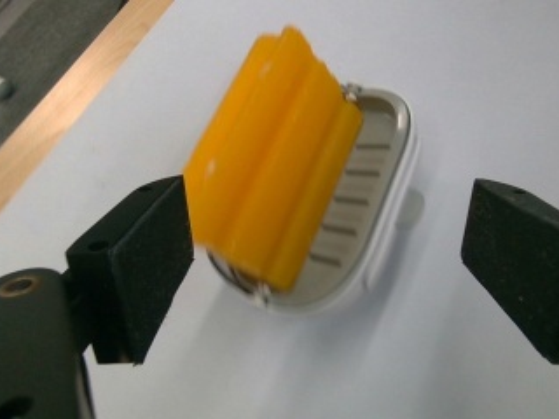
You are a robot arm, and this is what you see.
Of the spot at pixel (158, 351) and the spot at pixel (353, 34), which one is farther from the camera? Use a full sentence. Ranking the spot at pixel (353, 34) and the spot at pixel (158, 351) by depth, the farther comes out as the spot at pixel (353, 34).
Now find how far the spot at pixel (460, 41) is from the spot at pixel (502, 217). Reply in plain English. Straight-line distance, the spot at pixel (502, 217) to the spot at pixel (460, 41): 8.8in.
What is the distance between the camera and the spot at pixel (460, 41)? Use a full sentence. Seen from the camera, the spot at pixel (460, 41) lies at a depth of 10.3in.
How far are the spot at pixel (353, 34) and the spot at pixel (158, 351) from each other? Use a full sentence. The actual distance between the spot at pixel (353, 34) and the spot at pixel (158, 351) is close to 10.0in.
